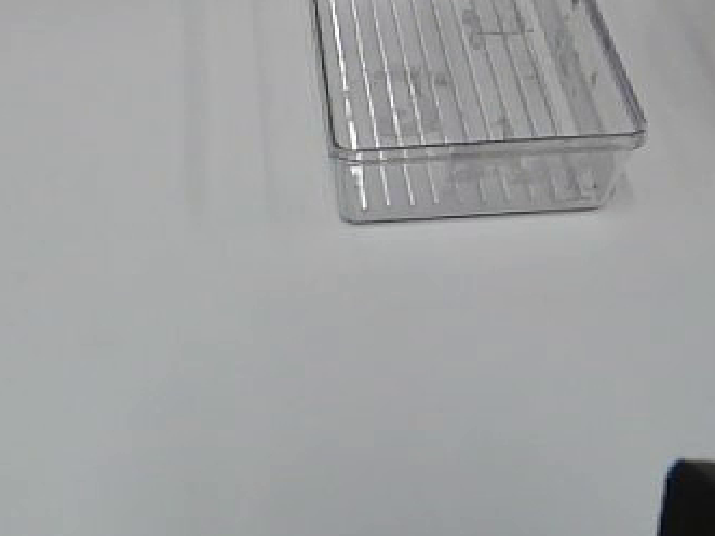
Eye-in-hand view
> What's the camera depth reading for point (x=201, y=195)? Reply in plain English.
It's roughly 19.2 inches from the lens.
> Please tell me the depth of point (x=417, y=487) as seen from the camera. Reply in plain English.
Close to 15.6 inches.
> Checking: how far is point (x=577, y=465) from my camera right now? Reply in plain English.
Somewhere near 16.0 inches.
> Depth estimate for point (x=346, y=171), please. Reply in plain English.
18.2 inches, roughly.
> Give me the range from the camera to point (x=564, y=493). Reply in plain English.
15.7 inches.
